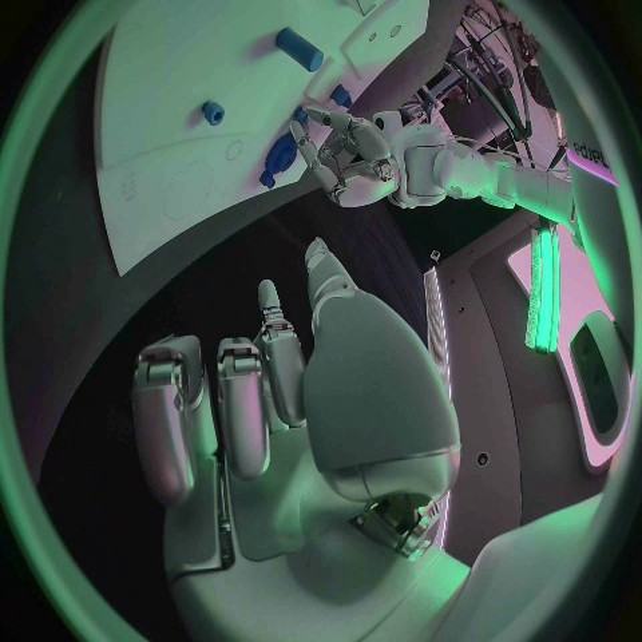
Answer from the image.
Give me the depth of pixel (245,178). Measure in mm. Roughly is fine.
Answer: About 221 millimeters.
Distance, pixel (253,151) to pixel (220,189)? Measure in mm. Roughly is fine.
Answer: About 59 millimeters.
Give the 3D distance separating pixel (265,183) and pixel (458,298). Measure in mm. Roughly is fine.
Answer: About 2580 millimeters.
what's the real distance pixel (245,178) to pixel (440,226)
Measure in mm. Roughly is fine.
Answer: About 2876 millimeters.
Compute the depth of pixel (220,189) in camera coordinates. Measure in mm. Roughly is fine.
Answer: About 194 millimeters.
